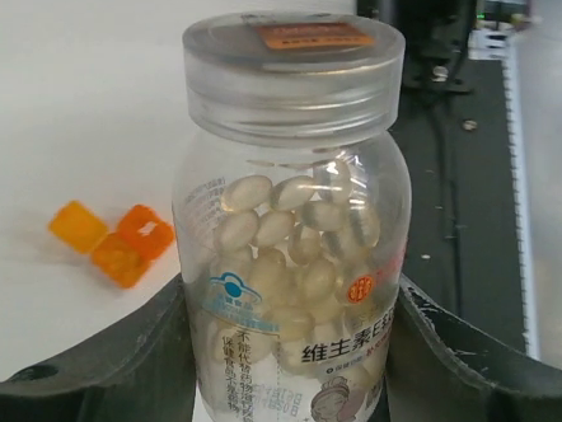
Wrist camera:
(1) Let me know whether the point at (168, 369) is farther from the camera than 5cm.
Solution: yes
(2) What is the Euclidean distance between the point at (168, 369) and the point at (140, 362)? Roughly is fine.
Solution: 2cm
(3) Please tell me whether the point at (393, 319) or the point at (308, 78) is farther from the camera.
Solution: the point at (393, 319)
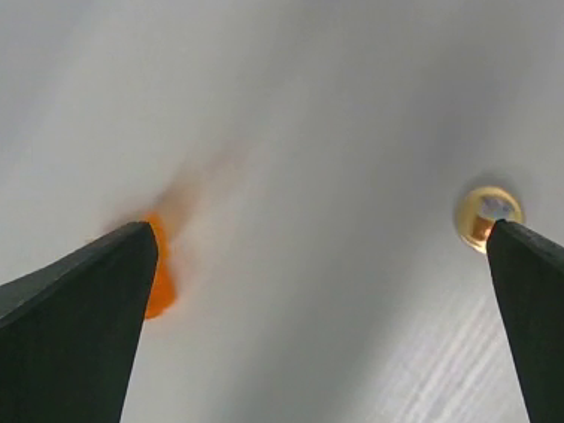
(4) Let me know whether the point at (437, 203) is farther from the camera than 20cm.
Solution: yes
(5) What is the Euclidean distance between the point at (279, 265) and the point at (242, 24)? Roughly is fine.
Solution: 16cm
